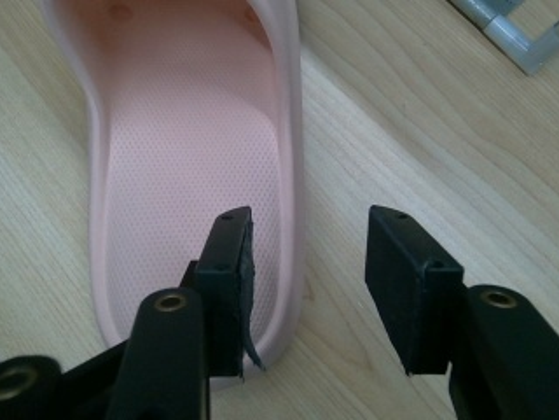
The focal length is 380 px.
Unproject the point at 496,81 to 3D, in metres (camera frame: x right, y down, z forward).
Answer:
(0.118, -0.070, 0.205)

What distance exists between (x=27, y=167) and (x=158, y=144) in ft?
0.242

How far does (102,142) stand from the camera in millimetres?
154

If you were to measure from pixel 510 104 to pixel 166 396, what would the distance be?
222mm

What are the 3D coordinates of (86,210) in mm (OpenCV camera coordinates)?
(-91, 0, 178)

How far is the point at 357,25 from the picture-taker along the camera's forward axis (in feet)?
0.687

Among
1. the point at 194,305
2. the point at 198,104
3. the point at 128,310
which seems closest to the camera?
the point at 194,305

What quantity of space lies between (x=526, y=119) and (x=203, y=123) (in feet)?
0.552

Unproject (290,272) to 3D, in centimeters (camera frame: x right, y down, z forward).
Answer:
(0.4, 2.5, 15.1)

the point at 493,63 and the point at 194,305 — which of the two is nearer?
the point at 194,305

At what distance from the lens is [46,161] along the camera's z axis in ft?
0.598

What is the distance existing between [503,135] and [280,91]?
12.5 centimetres

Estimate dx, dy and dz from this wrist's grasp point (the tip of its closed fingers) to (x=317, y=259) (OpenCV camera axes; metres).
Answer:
(0.009, 0.017, 0.065)

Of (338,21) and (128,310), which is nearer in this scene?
(128,310)

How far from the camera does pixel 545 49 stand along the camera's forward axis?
0.191 m

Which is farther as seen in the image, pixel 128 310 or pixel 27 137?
pixel 27 137

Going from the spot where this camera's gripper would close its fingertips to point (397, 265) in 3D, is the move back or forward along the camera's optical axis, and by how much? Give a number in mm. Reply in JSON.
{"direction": "back", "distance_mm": 28}

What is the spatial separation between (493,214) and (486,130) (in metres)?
0.045

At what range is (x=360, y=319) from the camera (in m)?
0.172

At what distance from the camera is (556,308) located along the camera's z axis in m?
0.177

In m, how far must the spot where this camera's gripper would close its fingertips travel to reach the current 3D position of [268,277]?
0.043

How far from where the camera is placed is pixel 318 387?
0.539 ft

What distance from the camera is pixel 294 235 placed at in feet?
0.507

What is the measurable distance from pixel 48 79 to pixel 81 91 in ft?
0.061

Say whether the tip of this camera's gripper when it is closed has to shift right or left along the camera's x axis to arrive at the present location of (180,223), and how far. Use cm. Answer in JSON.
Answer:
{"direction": "left", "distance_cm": 4.8}

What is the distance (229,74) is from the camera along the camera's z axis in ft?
0.571

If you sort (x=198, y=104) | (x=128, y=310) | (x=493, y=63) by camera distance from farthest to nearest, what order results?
(x=493, y=63)
(x=198, y=104)
(x=128, y=310)
